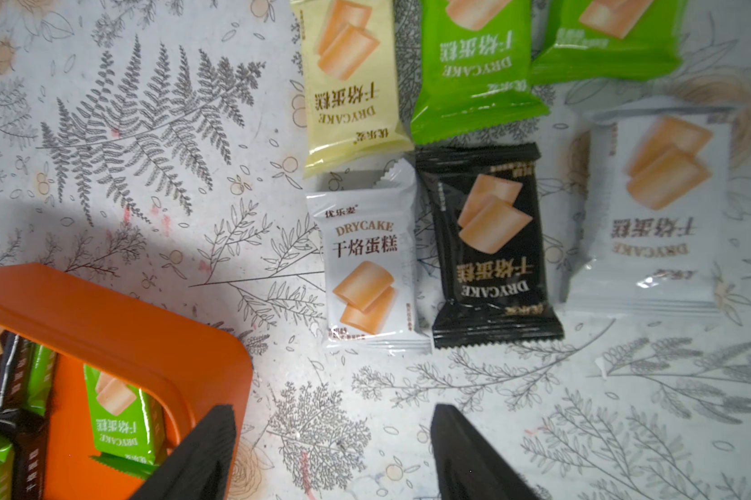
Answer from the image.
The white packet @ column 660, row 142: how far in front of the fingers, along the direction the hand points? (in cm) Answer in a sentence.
The forward distance from the fingertips along the approach axis to the white packet @ column 660, row 142 is 6.1 centimetres.
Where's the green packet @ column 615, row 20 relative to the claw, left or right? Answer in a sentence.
Relative to my fingers, the green packet @ column 615, row 20 is on my right.
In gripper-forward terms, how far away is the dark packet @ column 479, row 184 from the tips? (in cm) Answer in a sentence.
The remaining forward travel before the fingers are even with the dark packet @ column 479, row 184 is 7.0 centimetres.
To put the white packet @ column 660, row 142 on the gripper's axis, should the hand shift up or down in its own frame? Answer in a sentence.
In gripper coordinates, the vertical direction toward the white packet @ column 660, row 142 is up.
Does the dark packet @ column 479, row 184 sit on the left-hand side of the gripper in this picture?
No.
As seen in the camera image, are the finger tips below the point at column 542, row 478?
No.
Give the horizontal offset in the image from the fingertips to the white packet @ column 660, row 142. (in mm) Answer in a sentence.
The side-to-side move that centers the gripper on the white packet @ column 660, row 142 is 127 millimetres right.
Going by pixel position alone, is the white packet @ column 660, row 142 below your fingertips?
No.
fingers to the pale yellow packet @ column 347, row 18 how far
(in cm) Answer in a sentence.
Right now, the pale yellow packet @ column 347, row 18 is 15.6 centimetres from the gripper tips.
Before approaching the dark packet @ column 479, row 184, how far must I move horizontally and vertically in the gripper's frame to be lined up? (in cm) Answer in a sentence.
The in-plane displacement from the gripper axis to the dark packet @ column 479, row 184 amounts to 6.4 centimetres right and 5.2 centimetres up.
